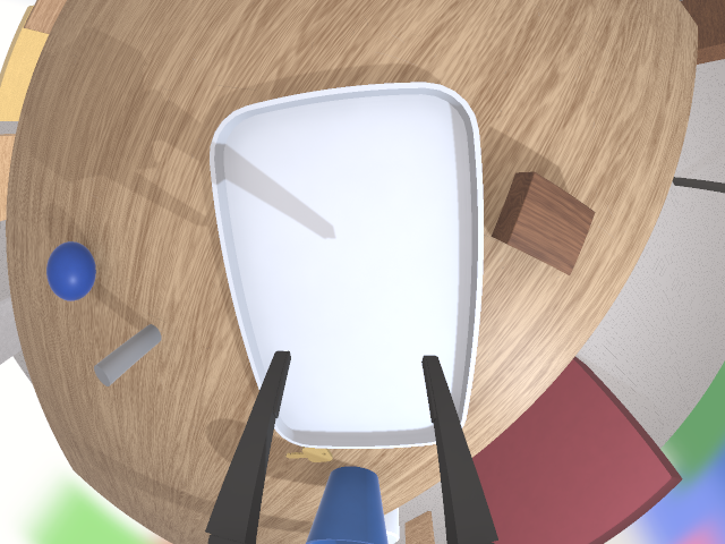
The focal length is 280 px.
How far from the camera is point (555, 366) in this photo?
200 mm

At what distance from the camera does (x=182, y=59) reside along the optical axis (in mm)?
141

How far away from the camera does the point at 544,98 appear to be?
14.0cm

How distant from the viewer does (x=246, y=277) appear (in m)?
0.185

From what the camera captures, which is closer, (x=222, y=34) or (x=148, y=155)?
(x=222, y=34)

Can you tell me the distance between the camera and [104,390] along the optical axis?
0.253m

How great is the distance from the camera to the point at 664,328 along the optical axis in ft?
3.658

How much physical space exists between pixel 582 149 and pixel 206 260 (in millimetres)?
287

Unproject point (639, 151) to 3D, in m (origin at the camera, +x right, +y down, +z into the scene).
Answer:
(0.232, -0.101, 0.140)

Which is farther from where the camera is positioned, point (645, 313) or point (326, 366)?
point (645, 313)

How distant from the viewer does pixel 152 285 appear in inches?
7.72

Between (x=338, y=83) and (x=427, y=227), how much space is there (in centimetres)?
10.7

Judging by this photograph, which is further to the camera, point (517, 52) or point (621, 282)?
point (621, 282)

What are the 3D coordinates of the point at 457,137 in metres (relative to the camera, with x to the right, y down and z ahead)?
(0.057, -0.081, 0.152)

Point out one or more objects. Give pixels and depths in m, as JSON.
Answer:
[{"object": "ball", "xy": [70, 271], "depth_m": 0.153}, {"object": "key", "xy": [313, 455], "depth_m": 0.238}, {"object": "cup", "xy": [350, 509], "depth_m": 0.189}, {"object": "block", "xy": [544, 221], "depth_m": 0.141}, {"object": "tray", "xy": [355, 254], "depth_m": 0.177}, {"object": "cylinder", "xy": [127, 355], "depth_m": 0.166}]

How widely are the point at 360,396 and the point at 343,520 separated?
0.120 m

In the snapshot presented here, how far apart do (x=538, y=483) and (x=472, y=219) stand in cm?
125.6

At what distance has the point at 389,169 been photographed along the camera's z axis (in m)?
0.160
